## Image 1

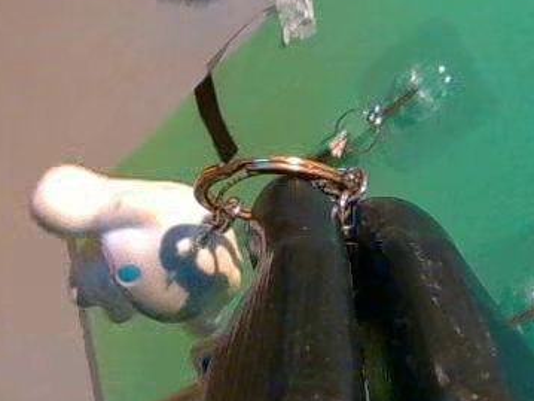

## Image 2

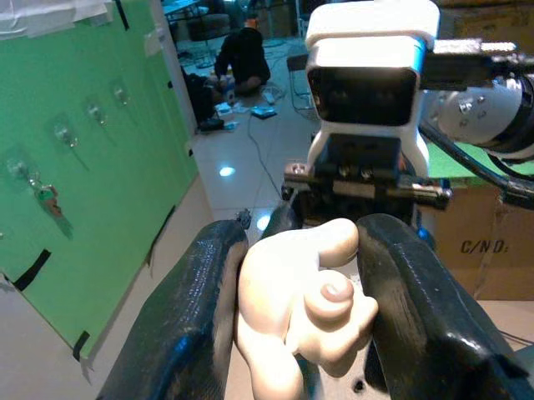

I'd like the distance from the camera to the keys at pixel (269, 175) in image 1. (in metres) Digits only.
0.104

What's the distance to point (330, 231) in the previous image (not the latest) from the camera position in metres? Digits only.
0.077

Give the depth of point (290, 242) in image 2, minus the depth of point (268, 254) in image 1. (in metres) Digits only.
0.021

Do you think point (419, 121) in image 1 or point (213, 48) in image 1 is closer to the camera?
point (419, 121) in image 1

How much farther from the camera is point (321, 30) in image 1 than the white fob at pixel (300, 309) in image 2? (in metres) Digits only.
0.212

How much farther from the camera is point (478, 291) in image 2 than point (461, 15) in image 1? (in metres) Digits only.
0.763

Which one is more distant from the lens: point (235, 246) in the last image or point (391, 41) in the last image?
point (391, 41) in the last image

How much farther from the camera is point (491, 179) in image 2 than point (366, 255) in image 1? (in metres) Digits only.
0.101

